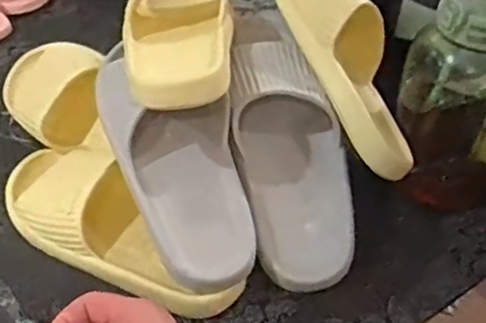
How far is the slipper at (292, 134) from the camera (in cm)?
59.1
